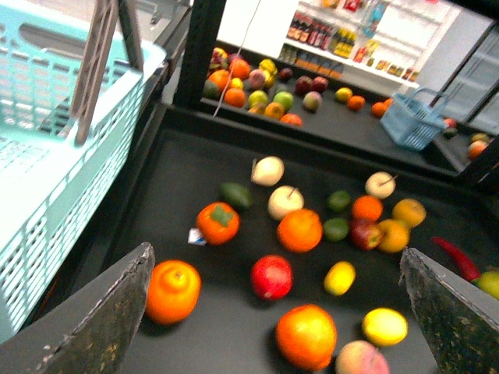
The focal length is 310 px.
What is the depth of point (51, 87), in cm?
43.9
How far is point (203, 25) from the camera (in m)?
0.763
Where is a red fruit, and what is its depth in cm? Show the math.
Position in the image: (270, 272)
Endpoints: (271, 255), (271, 299)
Span in the image = 299 − 255 = 44 px
Real span ≈ 8.1 cm
Depth = focal length × real span ÷ span in the image = 310 × 8.1 ÷ 44 = 57.1 cm
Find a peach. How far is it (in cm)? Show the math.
Position in the image: (359, 358)
Endpoints: (337, 357), (383, 357)
Span in the image = 383 − 337 = 46 px
Real span ≈ 7.7 cm
Depth = focal length × real span ÷ span in the image = 310 × 7.7 ÷ 46 = 51.9 cm
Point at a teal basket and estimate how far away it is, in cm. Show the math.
Position in the image: (411, 122)
Endpoints: (391, 103), (442, 130)
Span in the image = √((442 − 391)² + (130 − 103)²) = 58 px
Real span ≈ 26.4 cm
Depth = focal length × real span ÷ span in the image = 310 × 26.4 ÷ 58 = 141.1 cm
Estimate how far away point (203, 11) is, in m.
0.745
